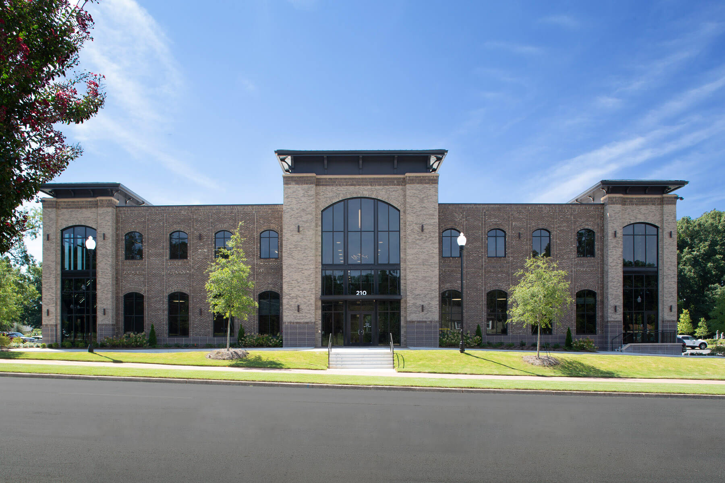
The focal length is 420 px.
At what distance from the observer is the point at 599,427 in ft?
32.6

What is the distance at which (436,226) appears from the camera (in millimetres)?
27547

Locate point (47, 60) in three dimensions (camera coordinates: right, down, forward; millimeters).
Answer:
(-4142, -2382, 5508)

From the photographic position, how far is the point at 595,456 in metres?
7.72

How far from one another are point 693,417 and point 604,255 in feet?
65.2

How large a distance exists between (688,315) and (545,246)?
1074 inches

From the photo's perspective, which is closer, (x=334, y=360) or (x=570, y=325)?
(x=334, y=360)

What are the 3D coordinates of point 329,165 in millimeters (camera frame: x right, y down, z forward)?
(-2302, -5260, 29000)

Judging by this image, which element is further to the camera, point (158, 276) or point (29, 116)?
point (158, 276)

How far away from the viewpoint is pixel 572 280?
2944 centimetres

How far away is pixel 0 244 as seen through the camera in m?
5.68

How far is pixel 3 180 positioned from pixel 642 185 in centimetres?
3390

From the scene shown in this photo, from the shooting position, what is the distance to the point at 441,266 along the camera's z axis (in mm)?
29266

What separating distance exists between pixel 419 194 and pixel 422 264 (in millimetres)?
4647

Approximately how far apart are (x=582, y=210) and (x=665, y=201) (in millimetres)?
5696

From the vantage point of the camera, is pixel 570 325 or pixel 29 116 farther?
pixel 570 325

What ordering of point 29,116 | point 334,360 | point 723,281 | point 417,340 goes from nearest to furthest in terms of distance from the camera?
point 29,116 → point 334,360 → point 417,340 → point 723,281

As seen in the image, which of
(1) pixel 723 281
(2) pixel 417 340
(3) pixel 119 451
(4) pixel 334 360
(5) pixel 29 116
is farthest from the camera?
(1) pixel 723 281

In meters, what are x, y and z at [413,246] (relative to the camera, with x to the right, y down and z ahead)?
(3.35, 0.30, 27.48)

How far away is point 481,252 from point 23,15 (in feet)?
91.1

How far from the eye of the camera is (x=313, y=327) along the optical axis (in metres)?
26.9

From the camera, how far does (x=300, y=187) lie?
2775cm

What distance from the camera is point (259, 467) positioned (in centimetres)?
679
